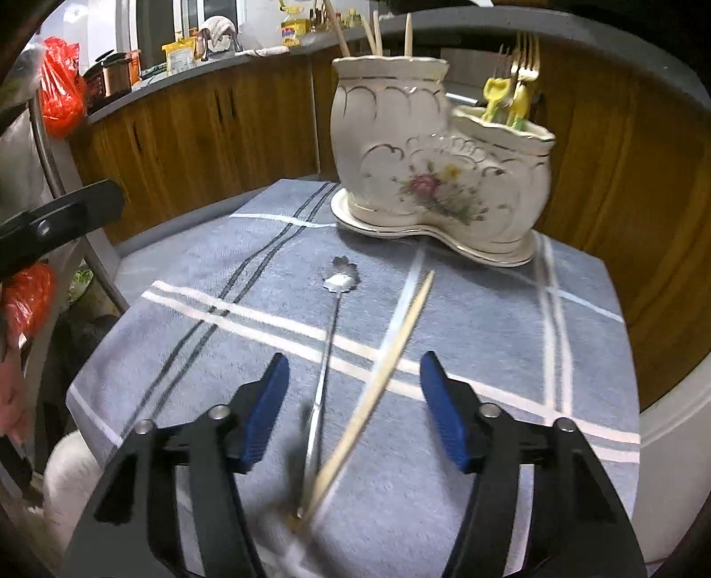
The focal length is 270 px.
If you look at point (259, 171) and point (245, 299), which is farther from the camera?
point (259, 171)

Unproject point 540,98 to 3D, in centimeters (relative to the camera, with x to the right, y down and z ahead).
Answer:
(26.7, -27.3, 24.4)

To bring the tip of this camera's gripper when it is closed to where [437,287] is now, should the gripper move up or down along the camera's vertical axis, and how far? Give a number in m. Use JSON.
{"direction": "up", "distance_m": 0.039}

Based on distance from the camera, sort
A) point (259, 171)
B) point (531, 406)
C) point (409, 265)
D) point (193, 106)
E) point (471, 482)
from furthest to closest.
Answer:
point (259, 171) → point (193, 106) → point (409, 265) → point (531, 406) → point (471, 482)

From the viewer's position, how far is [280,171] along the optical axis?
123.7 cm

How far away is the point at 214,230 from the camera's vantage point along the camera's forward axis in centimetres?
25.6

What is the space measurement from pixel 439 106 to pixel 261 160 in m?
1.23

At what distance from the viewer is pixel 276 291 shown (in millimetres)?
197

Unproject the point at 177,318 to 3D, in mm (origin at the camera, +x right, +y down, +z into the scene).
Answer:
(-134, 20, 178)

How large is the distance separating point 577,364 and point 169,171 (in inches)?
56.07

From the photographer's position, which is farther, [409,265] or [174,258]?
[174,258]

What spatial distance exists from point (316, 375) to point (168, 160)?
4.226ft

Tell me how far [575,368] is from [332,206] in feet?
0.78

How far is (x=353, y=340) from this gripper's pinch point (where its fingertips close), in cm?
3.9

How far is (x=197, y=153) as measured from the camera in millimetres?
972

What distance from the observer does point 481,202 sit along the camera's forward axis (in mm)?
157

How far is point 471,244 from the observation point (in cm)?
19.0

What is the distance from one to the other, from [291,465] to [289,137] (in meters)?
1.33

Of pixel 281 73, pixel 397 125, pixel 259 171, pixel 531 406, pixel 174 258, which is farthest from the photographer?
pixel 259 171

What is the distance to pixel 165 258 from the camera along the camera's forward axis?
1.06 m

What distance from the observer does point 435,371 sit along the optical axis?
0.10 meters

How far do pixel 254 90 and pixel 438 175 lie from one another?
118.2 centimetres

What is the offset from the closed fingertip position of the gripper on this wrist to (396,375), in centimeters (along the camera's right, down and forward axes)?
(2.4, 1.1, 2.0)

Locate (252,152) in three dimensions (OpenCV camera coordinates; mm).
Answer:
(-469, -651, 1103)

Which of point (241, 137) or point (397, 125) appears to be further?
point (241, 137)

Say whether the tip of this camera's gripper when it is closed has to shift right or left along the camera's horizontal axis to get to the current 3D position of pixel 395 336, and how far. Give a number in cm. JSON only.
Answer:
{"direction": "right", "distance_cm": 2.6}

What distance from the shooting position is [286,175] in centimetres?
127.0
